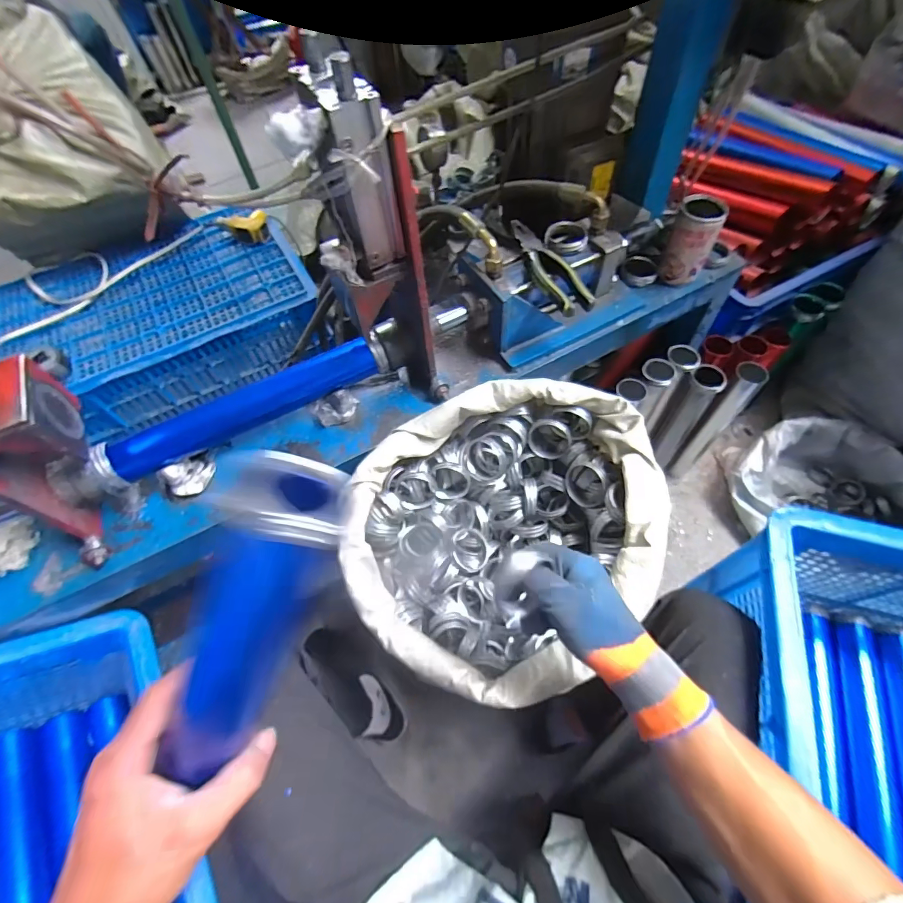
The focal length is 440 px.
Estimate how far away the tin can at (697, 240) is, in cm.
65.5
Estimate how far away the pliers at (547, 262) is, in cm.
59.6
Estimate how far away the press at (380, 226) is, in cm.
47.4
